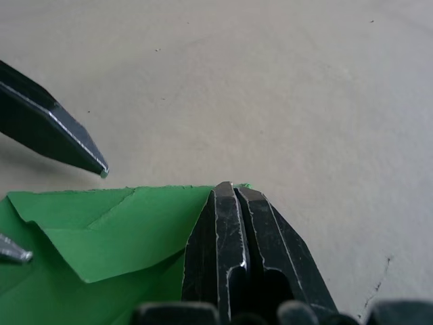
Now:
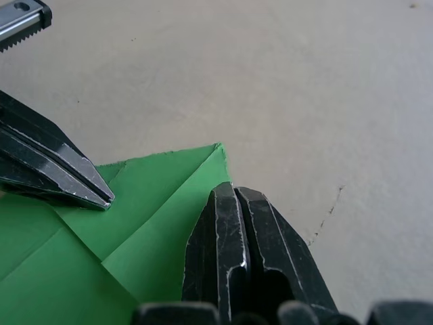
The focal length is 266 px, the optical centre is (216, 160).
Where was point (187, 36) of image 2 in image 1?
[215, 51]
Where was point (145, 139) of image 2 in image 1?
[160, 168]
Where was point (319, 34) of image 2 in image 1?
[363, 67]
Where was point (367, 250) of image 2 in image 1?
out of view
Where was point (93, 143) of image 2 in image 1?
hidden
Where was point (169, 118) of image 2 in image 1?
[189, 145]
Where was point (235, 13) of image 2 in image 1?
[269, 31]
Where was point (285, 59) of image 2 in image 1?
[325, 91]
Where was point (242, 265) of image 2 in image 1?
on the gripper
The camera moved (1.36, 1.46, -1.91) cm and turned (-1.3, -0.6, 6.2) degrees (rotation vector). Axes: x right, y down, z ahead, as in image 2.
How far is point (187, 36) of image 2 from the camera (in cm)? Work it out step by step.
Match in image 1: (215, 51)
Lens distortion: small
Corrected for the turn = (215, 51) rotated by (1.3, 0.6, -6.2) degrees = (206, 45)
Shift in x = 206 - 187 = 19 px
Pixels from centre = 206 - 216 = -10 px
Depth = (focal length * move right - pixels from centre * move ahead) / shift = (266 * 1.36 - (-10) * (-1.91)) / 19 = (361.76 - 19.1) / 19 = 342.66 / 19 = 18.0 cm
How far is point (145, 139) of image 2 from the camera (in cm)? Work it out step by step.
Match in image 1: (160, 168)
Lens distortion: small
Corrected for the turn = (160, 168) rotated by (1.3, 0.6, -6.2) degrees = (164, 168)
Shift in y = 168 - 139 = 29 px
Pixels from centre = 168 - 160 = 8 px
Depth = (focal length * move down - pixels from centre * move ahead) / shift = (266 * 1.46 - 8 * (-1.91)) / 29 = (388.36 - (-15.28)) / 29 = 403.64 / 29 = 13.9 cm
